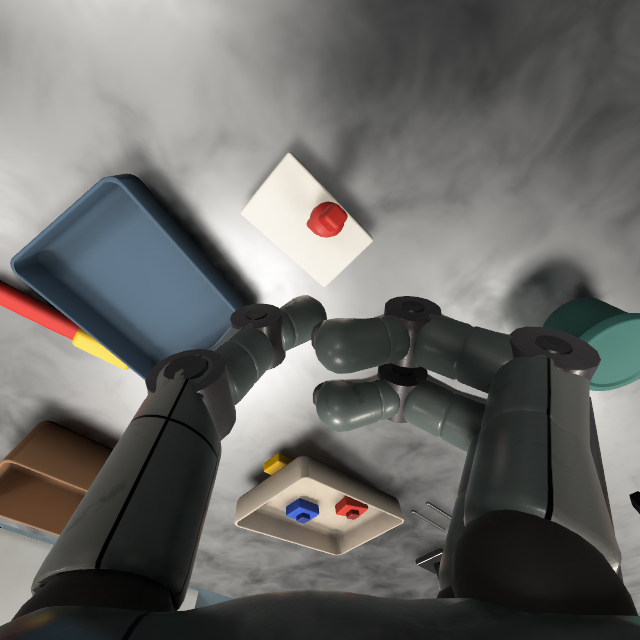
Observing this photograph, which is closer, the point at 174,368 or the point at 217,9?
the point at 174,368

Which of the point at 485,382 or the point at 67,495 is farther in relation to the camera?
the point at 67,495

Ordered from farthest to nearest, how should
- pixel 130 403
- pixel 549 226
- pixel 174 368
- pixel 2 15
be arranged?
pixel 130 403
pixel 549 226
pixel 2 15
pixel 174 368

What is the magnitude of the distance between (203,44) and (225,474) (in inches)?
15.87

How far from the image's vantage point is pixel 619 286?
0.878 feet

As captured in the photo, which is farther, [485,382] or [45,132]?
[45,132]

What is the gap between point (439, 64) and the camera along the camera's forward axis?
18.9 centimetres

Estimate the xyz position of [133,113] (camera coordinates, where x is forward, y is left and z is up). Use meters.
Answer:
(0.196, 0.118, 0.131)

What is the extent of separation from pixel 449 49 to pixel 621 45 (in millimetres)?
105

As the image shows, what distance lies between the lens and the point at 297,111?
0.651 feet

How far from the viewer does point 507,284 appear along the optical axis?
263 millimetres

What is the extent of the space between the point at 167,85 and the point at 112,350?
19.4cm

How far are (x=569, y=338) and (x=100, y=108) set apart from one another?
0.882 feet

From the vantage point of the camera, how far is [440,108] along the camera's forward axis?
0.656ft

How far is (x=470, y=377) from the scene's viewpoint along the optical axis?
0.08 meters

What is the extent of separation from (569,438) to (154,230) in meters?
0.26

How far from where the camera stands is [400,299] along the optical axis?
0.10 metres

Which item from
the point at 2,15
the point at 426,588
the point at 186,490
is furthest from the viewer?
the point at 426,588

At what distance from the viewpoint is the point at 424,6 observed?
176 mm

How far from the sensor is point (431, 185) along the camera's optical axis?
22.3cm

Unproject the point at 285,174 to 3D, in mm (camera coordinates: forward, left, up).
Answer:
(200, 22, 94)

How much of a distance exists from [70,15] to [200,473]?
0.26 metres

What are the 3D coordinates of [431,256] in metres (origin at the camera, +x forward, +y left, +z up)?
(0.249, -0.090, 0.051)
